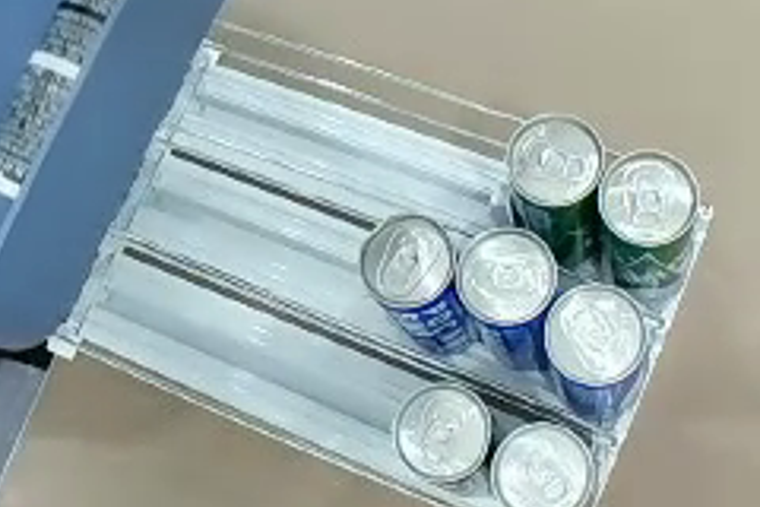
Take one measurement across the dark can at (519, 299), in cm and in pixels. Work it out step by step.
Physical span ≈ 4.4 cm
Edges: (463, 299), (552, 299)
Span in pixels = 552 − 463 = 89 px
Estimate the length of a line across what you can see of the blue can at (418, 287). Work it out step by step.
Physical span ≈ 4.1 cm
Edges: (378, 297), (455, 278)
Span in pixels = √((455 − 378)² + (297 − 278)²) = 79 px
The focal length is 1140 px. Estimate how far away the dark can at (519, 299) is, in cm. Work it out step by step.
Depth = focal length × physical span / span in pixels = 1140 × 4.4 / 89 = 56.4 cm
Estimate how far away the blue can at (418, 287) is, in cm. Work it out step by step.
Depth = focal length × physical span / span in pixels = 1140 × 4.1 / 79 = 59.2 cm
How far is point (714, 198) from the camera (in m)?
0.70
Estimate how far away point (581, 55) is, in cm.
73.8
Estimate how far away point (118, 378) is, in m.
0.76
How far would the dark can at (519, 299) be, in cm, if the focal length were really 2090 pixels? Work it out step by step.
Depth = focal length × physical span / span in pixels = 2090 × 4.4 / 89 = 103.3 cm
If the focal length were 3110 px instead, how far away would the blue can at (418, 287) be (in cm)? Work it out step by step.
Depth = focal length × physical span / span in pixels = 3110 × 4.1 / 79 = 161.4 cm
